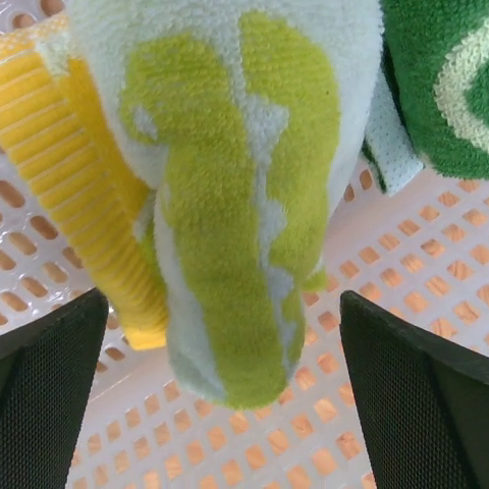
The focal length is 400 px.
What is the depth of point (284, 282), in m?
0.100
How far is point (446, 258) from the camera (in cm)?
15.6
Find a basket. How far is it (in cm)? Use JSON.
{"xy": [448, 254], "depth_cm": 15.6}
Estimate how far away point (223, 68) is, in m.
0.067
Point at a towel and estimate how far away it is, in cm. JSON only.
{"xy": [34, 91], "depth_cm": 9.5}
